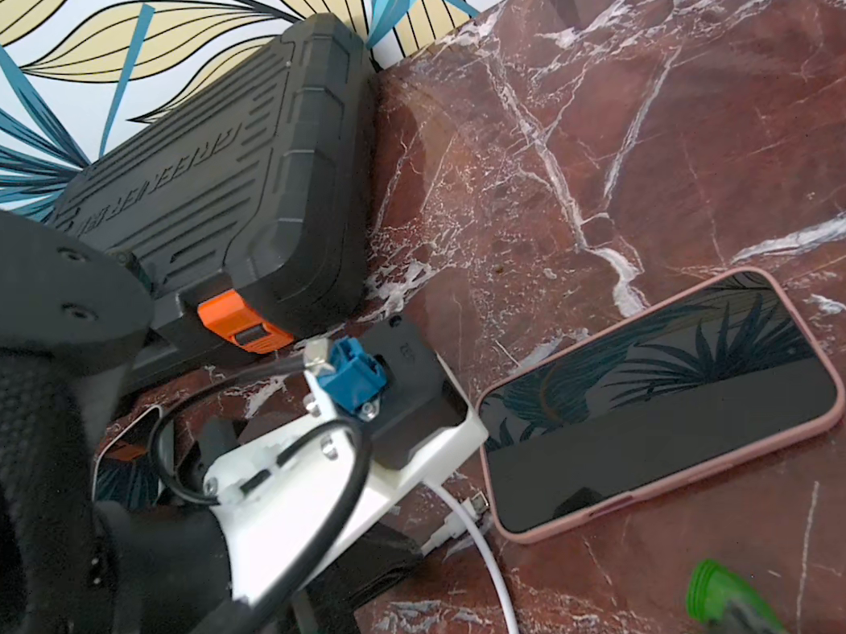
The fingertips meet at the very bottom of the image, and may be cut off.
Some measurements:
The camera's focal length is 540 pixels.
Distance between end-effector fingertips and the pink-edged phone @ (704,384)? Answer in cm. No need to be exact. The gap is 17 centimetres.
